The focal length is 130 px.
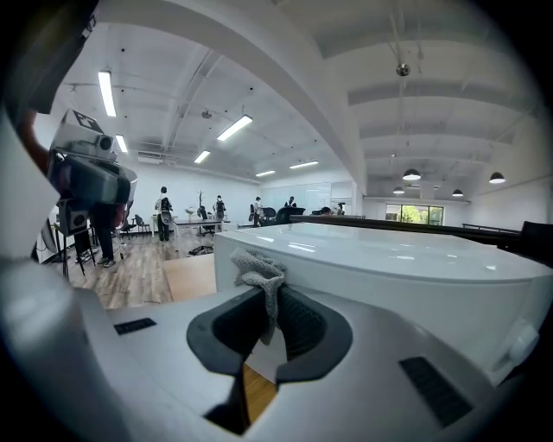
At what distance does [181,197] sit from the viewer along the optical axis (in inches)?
187.24

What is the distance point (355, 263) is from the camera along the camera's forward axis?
83 millimetres

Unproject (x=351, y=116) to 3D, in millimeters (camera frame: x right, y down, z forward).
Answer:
(1884, -2606, 2513)

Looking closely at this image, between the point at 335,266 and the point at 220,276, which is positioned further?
the point at 220,276

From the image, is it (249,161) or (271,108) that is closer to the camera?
(271,108)

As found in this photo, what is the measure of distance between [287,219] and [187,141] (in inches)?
210.33

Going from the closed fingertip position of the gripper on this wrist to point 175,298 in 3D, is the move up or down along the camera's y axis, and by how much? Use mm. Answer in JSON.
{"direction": "down", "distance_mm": 211}

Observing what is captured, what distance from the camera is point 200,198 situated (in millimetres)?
4685

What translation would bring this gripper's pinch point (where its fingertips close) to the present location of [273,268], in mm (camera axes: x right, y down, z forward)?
(5, -11, 6)

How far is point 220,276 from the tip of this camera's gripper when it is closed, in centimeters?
10.1

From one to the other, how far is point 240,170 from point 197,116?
3.592m

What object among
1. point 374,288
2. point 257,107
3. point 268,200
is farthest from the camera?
point 268,200

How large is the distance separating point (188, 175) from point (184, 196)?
3.034 ft

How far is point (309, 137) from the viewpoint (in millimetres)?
4099

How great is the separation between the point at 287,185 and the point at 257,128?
278.7 centimetres

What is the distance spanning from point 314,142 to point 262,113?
227.6 centimetres

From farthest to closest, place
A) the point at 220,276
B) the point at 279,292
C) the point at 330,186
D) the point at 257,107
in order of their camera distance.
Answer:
1. the point at 330,186
2. the point at 257,107
3. the point at 220,276
4. the point at 279,292

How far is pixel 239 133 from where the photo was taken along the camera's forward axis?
12.765 ft

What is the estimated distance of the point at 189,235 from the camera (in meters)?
4.580

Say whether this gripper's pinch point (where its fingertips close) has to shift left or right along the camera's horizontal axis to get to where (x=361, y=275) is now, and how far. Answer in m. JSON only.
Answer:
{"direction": "right", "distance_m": 0.064}

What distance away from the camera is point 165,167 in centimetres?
418.1

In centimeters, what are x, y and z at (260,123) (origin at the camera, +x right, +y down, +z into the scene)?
(-47.9, -294.4, 344.2)

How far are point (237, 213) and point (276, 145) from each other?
3655mm

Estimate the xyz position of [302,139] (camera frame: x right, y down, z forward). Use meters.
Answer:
(0.961, -2.934, 4.245)

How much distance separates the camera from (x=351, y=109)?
238.5 cm

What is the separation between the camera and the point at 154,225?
4.063 meters

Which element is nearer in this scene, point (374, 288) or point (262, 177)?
point (374, 288)
